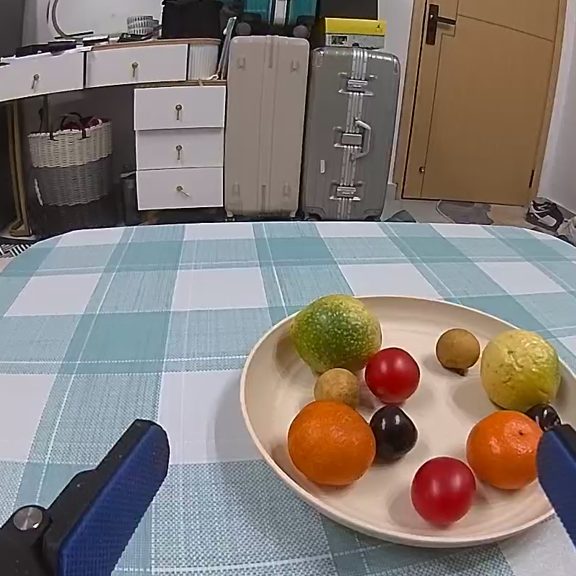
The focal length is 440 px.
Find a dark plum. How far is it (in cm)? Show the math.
Location: (392, 432)
Edge pixels: (389, 404), (399, 459)
Size in pixels = sqrt((399 - 389)^2 + (459 - 404)^2) = 56 px
True size ≈ 3.4 cm
Distance = focal length * true size / size in pixels = 440 * 3.4 / 56 = 26.7 cm
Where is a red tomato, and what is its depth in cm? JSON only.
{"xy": [392, 376], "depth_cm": 29.4}
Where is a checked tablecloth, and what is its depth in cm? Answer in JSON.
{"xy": [192, 349], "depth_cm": 34.7}
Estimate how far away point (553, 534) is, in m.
0.213
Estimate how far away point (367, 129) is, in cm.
184.9
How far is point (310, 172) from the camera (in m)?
1.944
